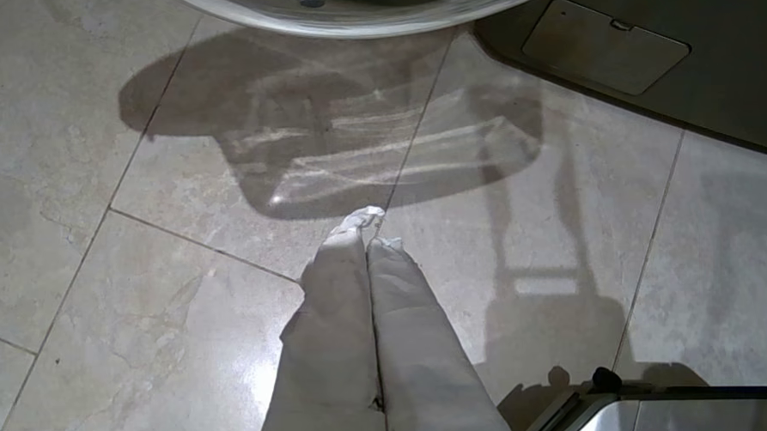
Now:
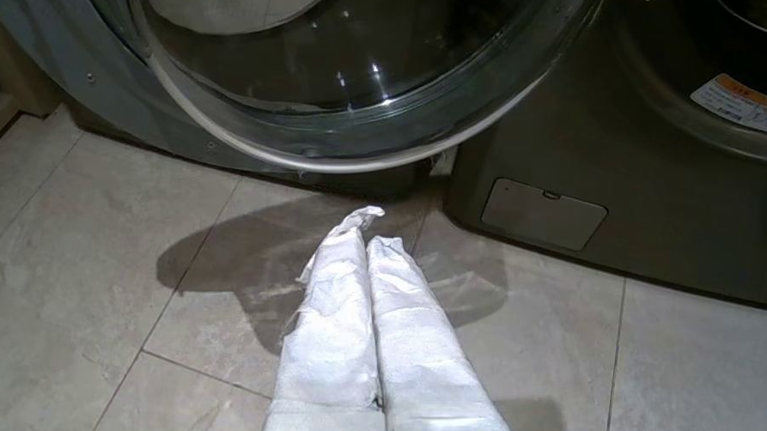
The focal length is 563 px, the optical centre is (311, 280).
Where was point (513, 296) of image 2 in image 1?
[546, 150]
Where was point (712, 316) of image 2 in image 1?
out of view
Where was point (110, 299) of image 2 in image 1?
[66, 144]
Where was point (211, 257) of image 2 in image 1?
[185, 90]
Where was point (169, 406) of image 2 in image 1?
[146, 275]
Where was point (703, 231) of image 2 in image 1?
out of view
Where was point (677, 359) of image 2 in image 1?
[723, 231]
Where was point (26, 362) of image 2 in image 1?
out of view
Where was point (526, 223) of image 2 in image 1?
[579, 58]
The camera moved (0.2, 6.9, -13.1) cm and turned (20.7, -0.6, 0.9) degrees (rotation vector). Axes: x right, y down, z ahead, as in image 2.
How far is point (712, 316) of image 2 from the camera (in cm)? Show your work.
In image 1: out of view, so can't triangulate
Estimated depth ≈ 85.9 cm
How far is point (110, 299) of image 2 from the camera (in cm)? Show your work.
In image 1: (66, 144)
Lens distortion: small
With the camera's turn undone = (66, 144) rotated by (-20.7, 0.6, -0.9) degrees = (77, 354)
Disparity in y = 354 − 299 = 55 px
Pixels from centre = 354 − 280 = 74 px
Depth = (focal length × move down − pixels from centre × move ahead) ÷ disparity = (563 × 6.9 − 74 × (-13.1)) ÷ 55 = (3884.7 − (-969.4)) ÷ 55 = 4854.1 ÷ 55 = 88.3 cm
